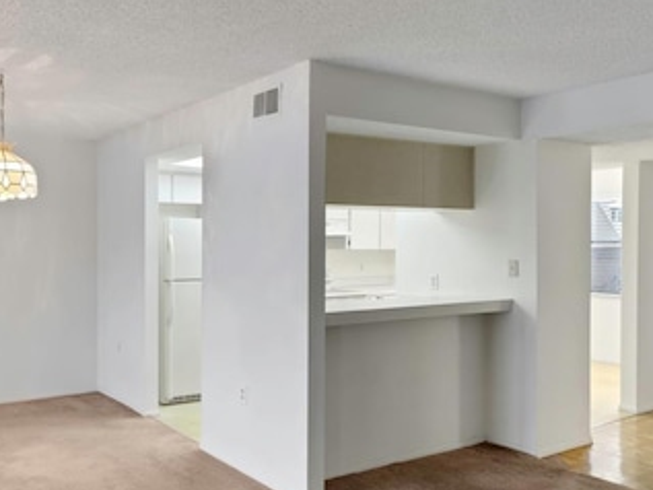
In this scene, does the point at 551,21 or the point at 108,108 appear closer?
the point at 551,21

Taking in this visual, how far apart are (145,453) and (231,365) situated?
2.91 ft

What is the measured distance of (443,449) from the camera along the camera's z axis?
4.74 metres

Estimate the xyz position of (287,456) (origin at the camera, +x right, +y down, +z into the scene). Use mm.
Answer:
(-240, 1203, 3734)

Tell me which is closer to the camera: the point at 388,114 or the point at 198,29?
the point at 198,29

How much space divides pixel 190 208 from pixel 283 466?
9.13ft

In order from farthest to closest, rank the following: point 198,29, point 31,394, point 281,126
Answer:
1. point 31,394
2. point 281,126
3. point 198,29

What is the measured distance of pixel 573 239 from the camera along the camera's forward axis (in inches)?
198

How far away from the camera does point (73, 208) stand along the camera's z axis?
5.81 m

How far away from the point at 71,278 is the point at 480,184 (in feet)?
11.9

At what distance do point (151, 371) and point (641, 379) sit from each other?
416 centimetres

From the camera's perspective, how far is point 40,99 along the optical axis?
4.22 metres

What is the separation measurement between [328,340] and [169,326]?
204cm

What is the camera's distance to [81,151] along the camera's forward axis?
232 inches

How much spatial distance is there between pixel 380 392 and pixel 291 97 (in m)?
1.98

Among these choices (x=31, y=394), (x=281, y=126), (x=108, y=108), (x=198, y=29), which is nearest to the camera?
(x=198, y=29)

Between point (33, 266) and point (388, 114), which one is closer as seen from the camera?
point (388, 114)

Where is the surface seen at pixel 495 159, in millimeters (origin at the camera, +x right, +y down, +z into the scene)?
(1158, -611, 5024)

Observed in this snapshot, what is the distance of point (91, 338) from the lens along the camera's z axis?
5.95 meters

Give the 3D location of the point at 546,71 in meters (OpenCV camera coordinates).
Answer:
(1.22, -1.00, 4.09)

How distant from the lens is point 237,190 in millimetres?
4175

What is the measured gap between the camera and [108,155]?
578 cm

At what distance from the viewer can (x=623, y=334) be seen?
622 cm
